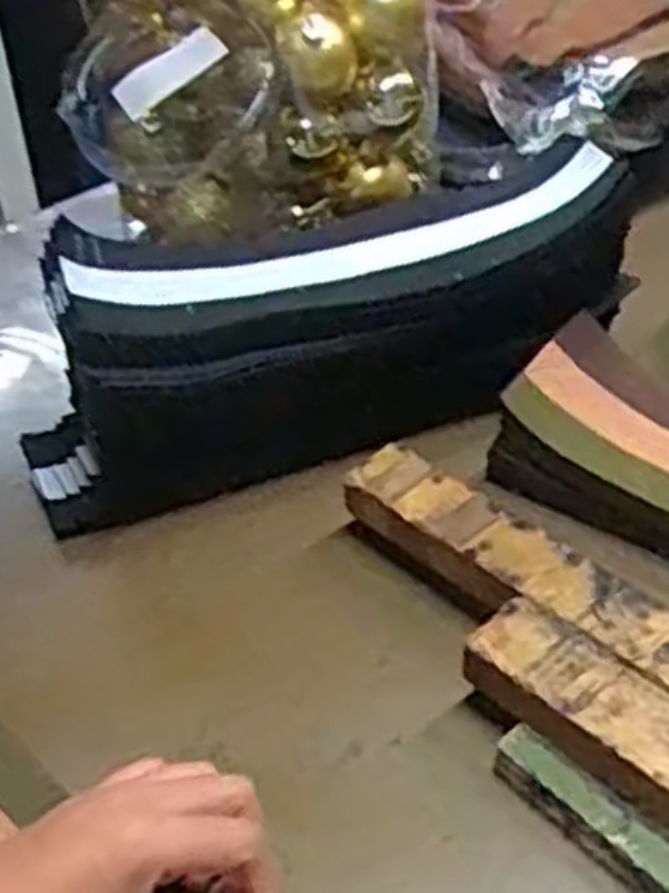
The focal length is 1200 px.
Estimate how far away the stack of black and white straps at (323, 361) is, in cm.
63.1
